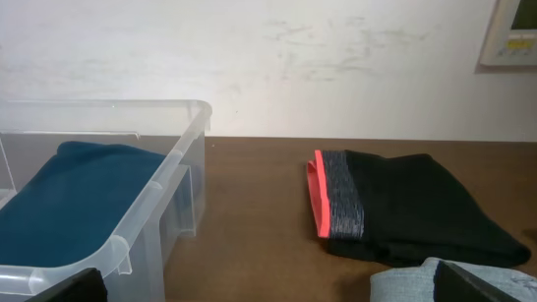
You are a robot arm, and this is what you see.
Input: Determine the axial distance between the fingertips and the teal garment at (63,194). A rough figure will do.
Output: 8 in
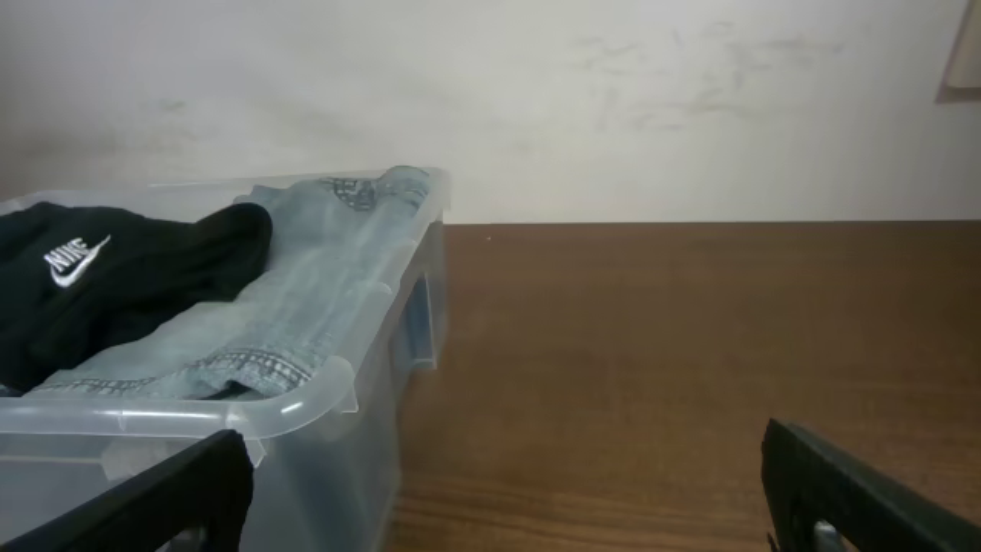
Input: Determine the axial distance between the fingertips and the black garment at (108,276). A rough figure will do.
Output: 7 in
